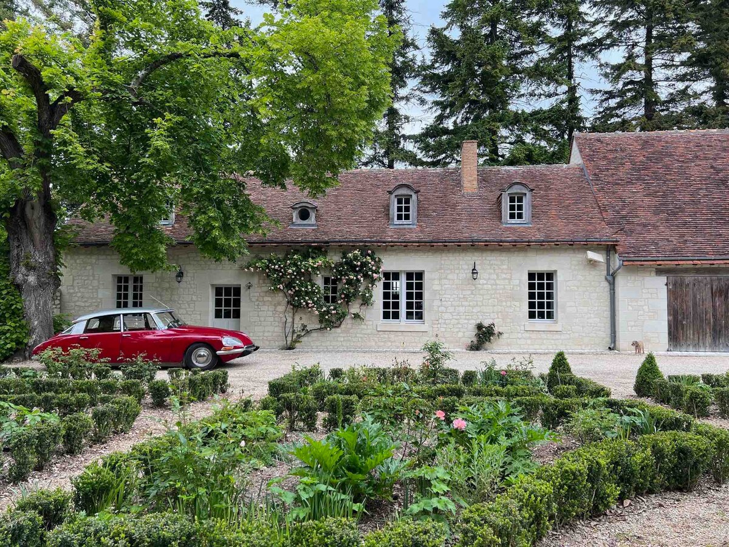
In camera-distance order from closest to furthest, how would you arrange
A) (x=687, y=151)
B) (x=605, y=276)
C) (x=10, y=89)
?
(x=10, y=89) → (x=605, y=276) → (x=687, y=151)

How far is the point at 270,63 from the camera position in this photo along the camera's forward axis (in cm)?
1146

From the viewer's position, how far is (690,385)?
7.08m

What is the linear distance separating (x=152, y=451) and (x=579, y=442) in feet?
13.8

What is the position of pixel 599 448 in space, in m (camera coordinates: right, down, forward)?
(2.02, 1.50, 4.08)

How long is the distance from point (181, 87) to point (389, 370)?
9.15 meters

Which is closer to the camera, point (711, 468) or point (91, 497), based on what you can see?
point (91, 497)

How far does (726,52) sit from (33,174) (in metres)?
26.9

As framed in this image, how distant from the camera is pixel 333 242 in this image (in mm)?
14195

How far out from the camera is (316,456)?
3.36m

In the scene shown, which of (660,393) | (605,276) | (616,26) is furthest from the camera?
(616,26)

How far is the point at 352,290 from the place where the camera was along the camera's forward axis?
46.2 feet

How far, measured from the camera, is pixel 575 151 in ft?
57.0

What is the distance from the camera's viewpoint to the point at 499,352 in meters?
13.5

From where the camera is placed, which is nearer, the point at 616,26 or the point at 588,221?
the point at 588,221

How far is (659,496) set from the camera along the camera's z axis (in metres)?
4.03

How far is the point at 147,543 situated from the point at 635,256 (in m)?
13.8

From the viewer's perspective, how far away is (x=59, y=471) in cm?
431

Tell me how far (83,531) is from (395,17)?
87.7 feet

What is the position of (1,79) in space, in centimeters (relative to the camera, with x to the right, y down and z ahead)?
(-763, -408, 998)

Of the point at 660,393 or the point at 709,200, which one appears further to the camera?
the point at 709,200

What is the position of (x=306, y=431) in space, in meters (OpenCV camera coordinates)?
(-0.67, 1.83, 5.50)

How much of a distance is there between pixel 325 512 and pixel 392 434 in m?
1.24
